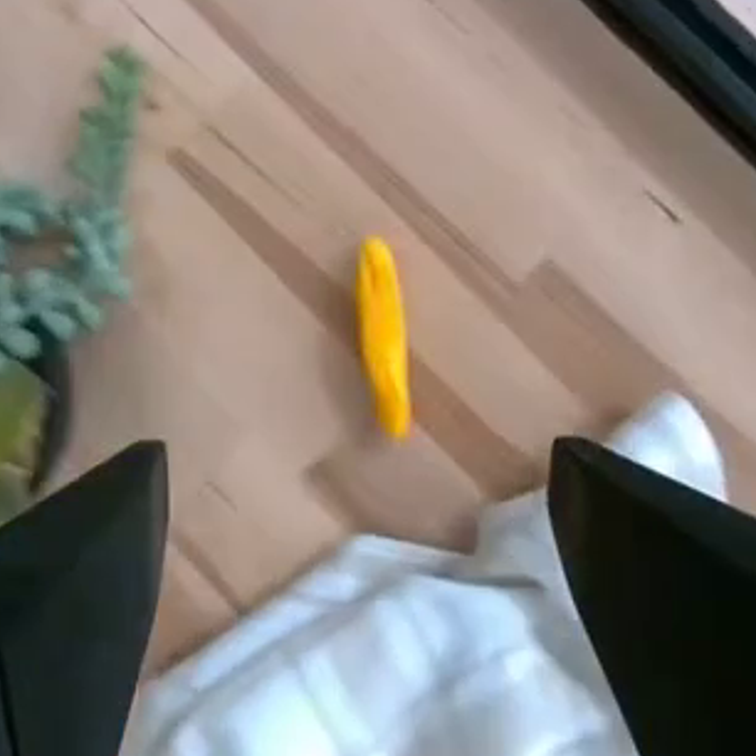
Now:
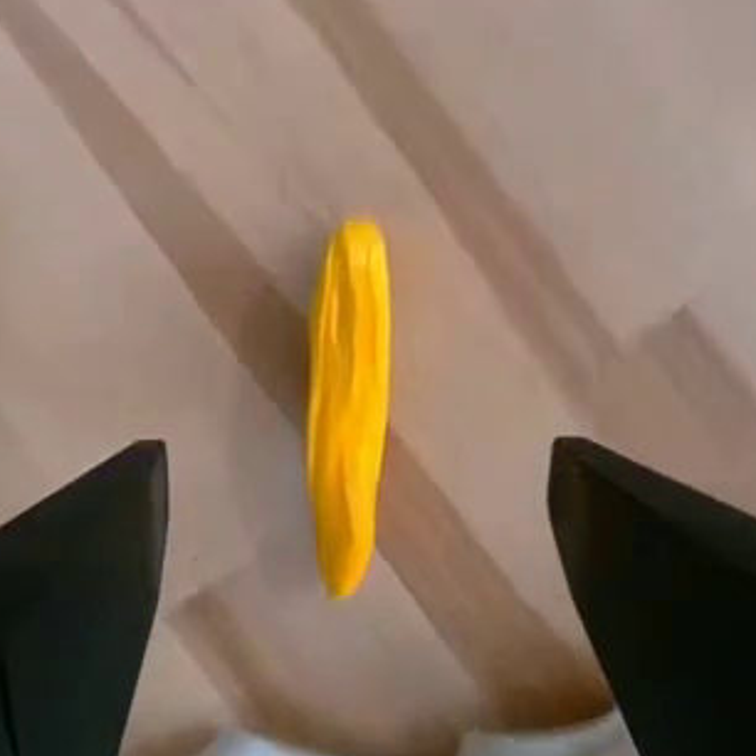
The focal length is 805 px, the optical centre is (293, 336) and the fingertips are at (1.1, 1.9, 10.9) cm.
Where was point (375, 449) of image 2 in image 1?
[401, 354]
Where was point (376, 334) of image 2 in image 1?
[393, 295]
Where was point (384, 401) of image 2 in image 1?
[401, 328]
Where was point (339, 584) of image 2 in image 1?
[392, 434]
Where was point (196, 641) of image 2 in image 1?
[317, 492]
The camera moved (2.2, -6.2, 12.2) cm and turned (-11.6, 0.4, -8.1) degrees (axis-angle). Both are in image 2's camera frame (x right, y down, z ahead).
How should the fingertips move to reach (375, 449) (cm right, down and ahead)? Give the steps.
Match in image 1: (401, 354)
Lens distortion: small
With the camera's turn undone = (401, 354) rotated by (11.6, -0.4, 8.1) degrees = (405, 205)
Shift in y = 205 - 449 = -244 px
Pixels from centre = 205 - 336 = -131 px
Depth = (focal length × move down - pixels from centre × move ahead) / shift = (805 × (-6.2) - (-131) × 12.2) / (-244) = (-4991 - (-1598.2)) / (-244) = -3392.8 / (-244) = 13.9 cm
Right of the camera = (x - centre x) × depth / focal length = (375 - 293) × 13.9 / 805 = 1.4 cm
Down from the camera = (y - centre y) × depth / focal length = (449 - 336) × 13.9 / 805 = 2.0 cm
From the fingertips = (right, down, depth) - fingertips = (1.4, 2.0, 13.9) - (1.1, 1.9, 10.9) = (0.3, 0.1, 3.0) cm
Between the fingers? no
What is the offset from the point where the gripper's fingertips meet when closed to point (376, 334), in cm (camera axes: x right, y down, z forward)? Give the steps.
Match in image 1: (393, 295)
Lens distortion: small
With the camera's turn undone = (393, 295) rotated by (11.6, -0.4, 8.1) degrees = (407, 143)
Shift in y = 143 - 334 = -191 px
Pixels from centre = 143 - 336 = -193 px
Depth = (focal length × move down - pixels from centre × move ahead) / shift = (805 × (-6.2) - (-193) × 12.2) / (-191) = (-4991 - (-2354.6)) / (-191) = -2636.4 / (-191) = 13.8 cm
Right of the camera = (x - centre x) × depth / focal length = (376 - 293) × 13.8 / 805 = 1.4 cm
Down from the camera = (y - centre y) × depth / focal length = (334 - 336) × 13.8 / 805 = 0.0 cm
From the fingertips = (right, down, depth) - fingertips = (1.4, 0.0, 13.8) - (1.1, 1.9, 10.9) = (0.3, -1.9, 2.9) cm
Between the fingers? no
